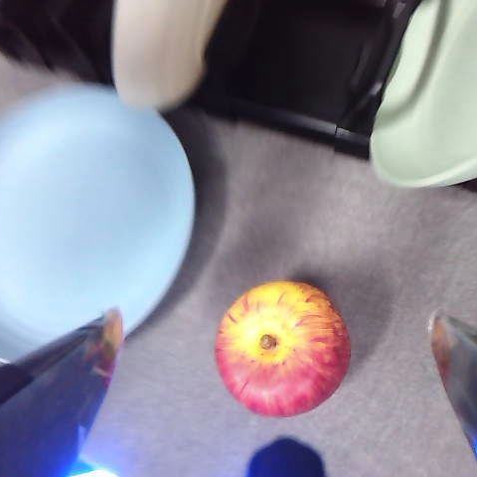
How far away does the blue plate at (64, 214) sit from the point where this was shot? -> About 33.4 cm from the camera.
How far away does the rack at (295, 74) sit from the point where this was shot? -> About 32.0 cm from the camera.
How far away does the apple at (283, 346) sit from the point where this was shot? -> About 22.1 cm from the camera.
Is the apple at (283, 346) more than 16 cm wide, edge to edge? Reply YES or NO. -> NO
